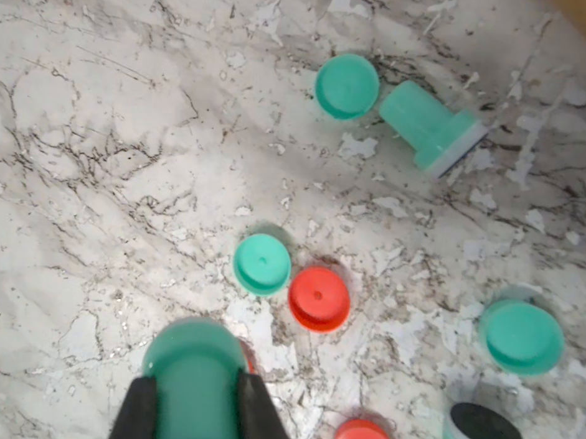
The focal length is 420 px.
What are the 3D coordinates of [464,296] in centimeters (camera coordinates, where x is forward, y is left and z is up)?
(20.5, -6.8, -2.9)

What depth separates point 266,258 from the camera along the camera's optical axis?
0.670 feet

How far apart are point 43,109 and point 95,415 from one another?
0.158m

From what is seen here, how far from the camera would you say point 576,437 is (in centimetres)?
21.0

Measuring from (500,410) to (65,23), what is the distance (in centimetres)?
26.4

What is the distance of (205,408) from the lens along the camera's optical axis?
0.272 feet

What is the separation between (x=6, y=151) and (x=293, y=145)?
0.525 feet

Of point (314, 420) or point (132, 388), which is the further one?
point (314, 420)

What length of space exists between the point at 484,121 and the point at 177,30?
0.463 ft

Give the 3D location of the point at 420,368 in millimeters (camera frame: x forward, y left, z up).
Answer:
(209, -51, -58)

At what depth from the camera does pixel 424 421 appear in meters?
0.212

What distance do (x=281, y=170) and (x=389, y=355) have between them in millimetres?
89

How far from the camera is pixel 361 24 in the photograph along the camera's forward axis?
0.193 metres

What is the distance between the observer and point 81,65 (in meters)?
0.197

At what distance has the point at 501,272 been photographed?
0.668 feet

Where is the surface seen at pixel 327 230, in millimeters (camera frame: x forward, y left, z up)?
(204, -14, -4)

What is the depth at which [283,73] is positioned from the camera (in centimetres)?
19.6

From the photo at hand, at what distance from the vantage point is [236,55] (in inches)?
7.68

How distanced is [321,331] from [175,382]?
11.9 centimetres

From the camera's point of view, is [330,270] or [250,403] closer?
[250,403]
